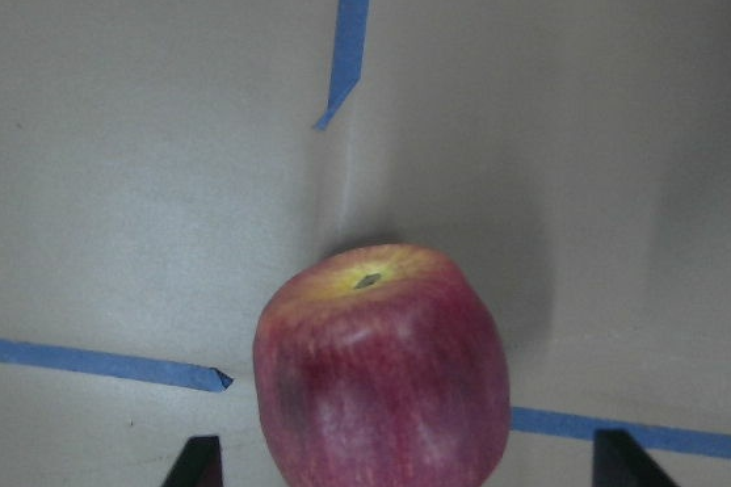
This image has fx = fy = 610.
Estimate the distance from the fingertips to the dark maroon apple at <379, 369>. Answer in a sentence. The straight-line distance between the gripper tips and the dark maroon apple at <379, 369> is 23 millimetres.
